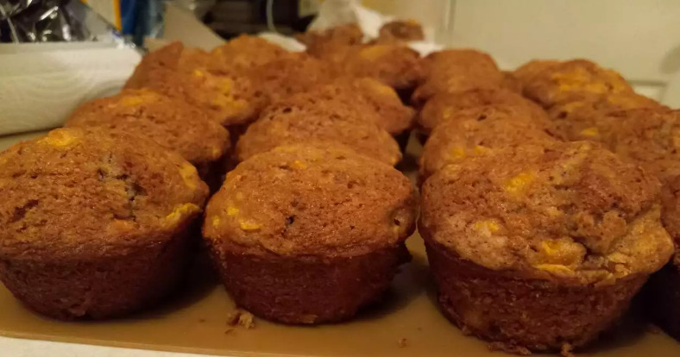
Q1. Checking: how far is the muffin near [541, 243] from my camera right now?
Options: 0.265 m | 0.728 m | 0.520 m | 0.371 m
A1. 0.265 m

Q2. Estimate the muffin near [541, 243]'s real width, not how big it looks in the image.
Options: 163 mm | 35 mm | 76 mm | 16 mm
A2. 76 mm

